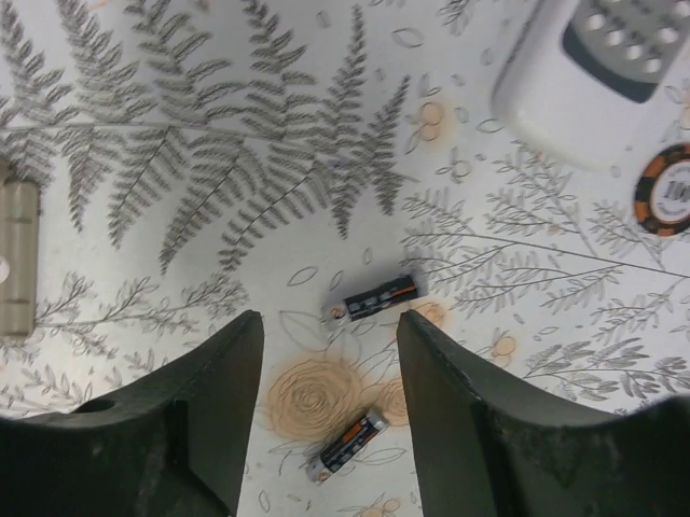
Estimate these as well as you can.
camera depth of the spot at (286, 301): 181 millimeters.
depth excess of the spot at (568, 349) over the spot at (430, 125): 51 millimeters.
direct distance the spot at (395, 372)–the spot at (640, 153): 138 millimeters.
depth reading for the spot at (390, 354): 200 millimeters.
distance camera to the spot at (395, 372): 204 millimeters.
